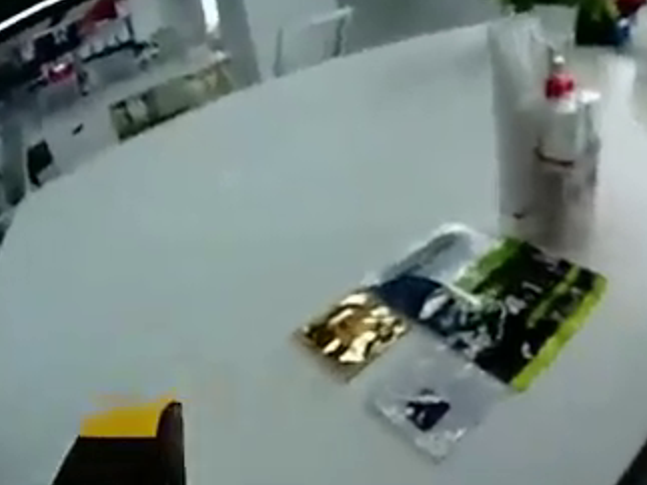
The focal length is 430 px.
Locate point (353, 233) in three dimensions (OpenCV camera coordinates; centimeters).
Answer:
(2.9, -0.9, 40.6)

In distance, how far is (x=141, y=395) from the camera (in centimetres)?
29.9

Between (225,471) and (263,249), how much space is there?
235 mm

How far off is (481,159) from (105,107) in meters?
2.34

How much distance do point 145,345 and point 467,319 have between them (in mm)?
270

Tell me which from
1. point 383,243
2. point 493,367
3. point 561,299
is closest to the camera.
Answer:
point 493,367

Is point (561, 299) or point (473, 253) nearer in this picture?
point (561, 299)

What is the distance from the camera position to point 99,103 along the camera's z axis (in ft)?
7.46

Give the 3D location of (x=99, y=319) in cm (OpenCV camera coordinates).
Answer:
(-23.8, 8.0, 39.6)

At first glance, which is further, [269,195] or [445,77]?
[445,77]

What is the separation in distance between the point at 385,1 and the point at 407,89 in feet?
8.73

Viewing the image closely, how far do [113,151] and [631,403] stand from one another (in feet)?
3.73

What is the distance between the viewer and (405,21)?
2.89 m

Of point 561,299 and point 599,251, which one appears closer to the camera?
point 561,299

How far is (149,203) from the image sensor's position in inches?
24.01

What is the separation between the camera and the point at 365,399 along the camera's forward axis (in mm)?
252

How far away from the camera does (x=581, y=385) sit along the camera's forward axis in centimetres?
20.8

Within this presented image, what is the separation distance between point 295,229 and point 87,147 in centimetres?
214.3

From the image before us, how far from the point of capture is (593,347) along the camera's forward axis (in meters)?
0.23

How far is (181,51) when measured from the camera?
165.29 inches

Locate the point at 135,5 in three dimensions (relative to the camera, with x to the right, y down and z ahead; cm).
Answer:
(-240.4, -272.3, 415.7)

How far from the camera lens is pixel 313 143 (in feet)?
2.09

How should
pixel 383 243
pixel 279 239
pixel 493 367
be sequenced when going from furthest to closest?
1. pixel 279 239
2. pixel 383 243
3. pixel 493 367
